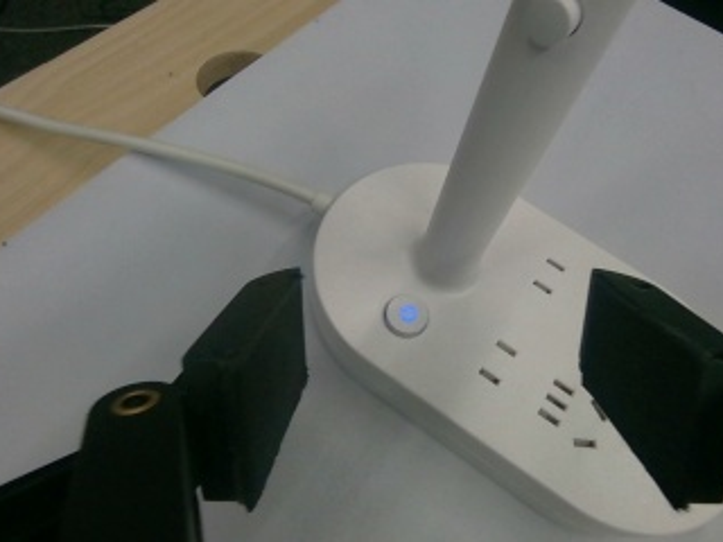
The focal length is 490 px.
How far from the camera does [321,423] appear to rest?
0.187m

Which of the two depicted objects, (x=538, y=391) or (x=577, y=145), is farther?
(x=577, y=145)

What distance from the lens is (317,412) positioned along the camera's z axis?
18.9 cm

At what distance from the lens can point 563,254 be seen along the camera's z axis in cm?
19.5

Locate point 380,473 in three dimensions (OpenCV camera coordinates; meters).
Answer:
(0.007, 0.074, 0.180)

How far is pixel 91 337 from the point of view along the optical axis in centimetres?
19.6

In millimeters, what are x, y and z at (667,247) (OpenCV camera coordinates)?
(157, -12, 238)

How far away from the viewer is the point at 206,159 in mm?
226

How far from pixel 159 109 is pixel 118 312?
0.133 m

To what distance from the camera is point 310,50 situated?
280 mm

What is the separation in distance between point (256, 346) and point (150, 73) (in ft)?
0.894

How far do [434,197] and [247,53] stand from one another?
178 millimetres

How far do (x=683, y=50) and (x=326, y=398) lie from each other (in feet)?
1.075

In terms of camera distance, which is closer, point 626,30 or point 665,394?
point 665,394

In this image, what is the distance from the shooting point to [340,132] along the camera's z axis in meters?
0.255

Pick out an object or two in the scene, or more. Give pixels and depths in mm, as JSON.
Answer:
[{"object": "post", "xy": [493, 159], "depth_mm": 123}, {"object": "round button", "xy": [407, 315], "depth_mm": 175}, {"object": "wooden strip", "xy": [91, 111], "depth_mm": 276}]

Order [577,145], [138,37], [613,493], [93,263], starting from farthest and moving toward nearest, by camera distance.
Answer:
[138,37] > [577,145] > [93,263] > [613,493]

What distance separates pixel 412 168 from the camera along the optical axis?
0.685 feet
